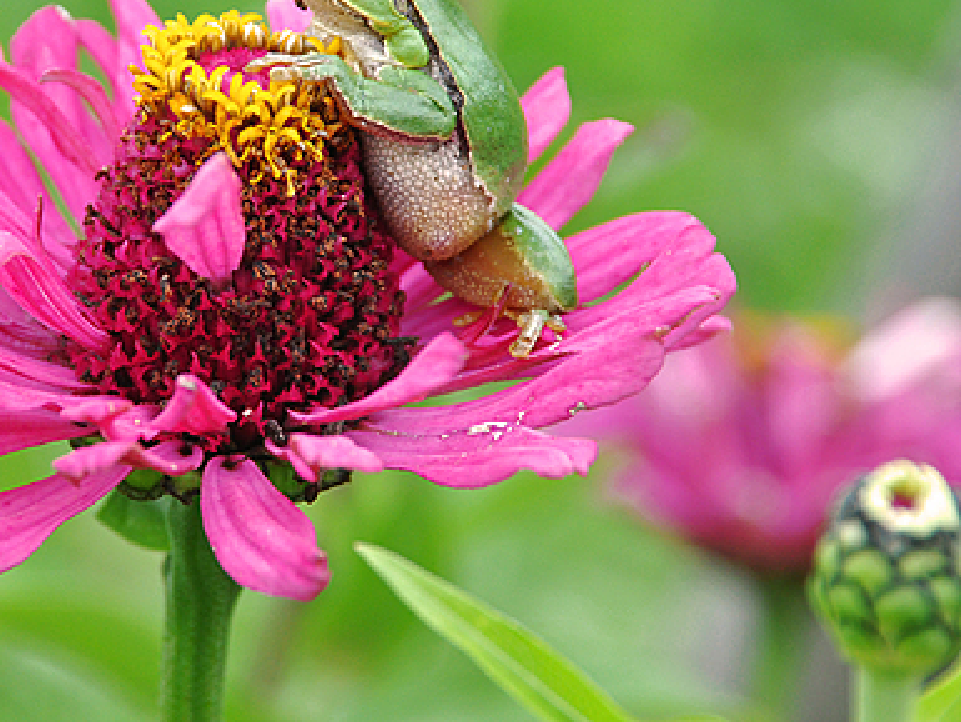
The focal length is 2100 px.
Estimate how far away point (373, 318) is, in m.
0.188
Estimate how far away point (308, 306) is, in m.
0.184
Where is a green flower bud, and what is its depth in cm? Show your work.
Pixel: (899, 570)
Endpoints: (894, 673), (904, 460)
Size in pixels = sqrt((904 - 894)^2 + (673 - 460)^2) = 213 px
Physical size: about 1.9 cm
Depth = focal length * physical size / size in pixels = 2100 * 1.9 / 213 = 18.7 cm
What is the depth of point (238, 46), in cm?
18.8
